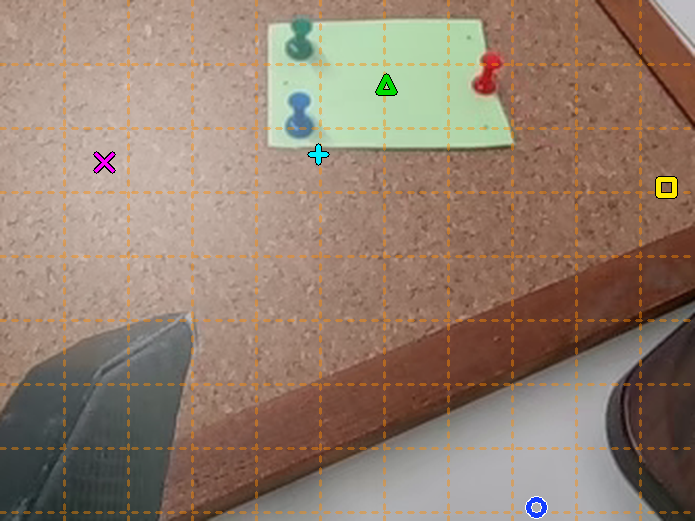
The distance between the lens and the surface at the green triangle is 10.0 in.
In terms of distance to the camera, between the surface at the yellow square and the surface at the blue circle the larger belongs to the surface at the yellow square.
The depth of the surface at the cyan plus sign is 9.4 in.
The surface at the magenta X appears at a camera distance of 9.2 in.
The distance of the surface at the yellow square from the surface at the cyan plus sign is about 4.2 in.
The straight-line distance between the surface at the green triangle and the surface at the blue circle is 5.2 in.
